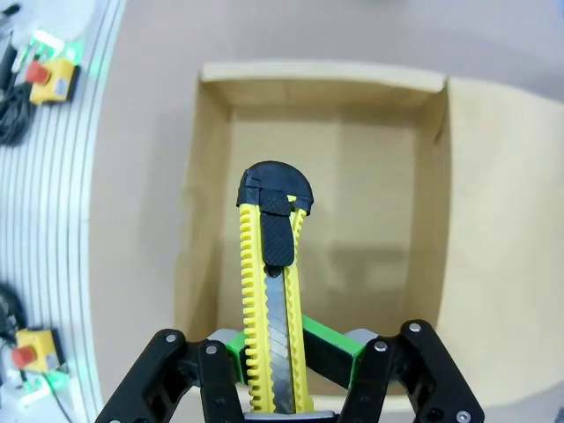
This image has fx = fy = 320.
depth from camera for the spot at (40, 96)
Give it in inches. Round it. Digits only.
17
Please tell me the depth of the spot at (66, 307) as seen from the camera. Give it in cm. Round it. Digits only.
47
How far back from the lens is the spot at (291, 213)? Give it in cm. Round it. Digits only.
14
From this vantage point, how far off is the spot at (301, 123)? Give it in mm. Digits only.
290
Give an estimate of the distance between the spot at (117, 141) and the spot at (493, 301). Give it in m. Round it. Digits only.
0.38
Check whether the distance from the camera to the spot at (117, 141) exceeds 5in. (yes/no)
Yes.
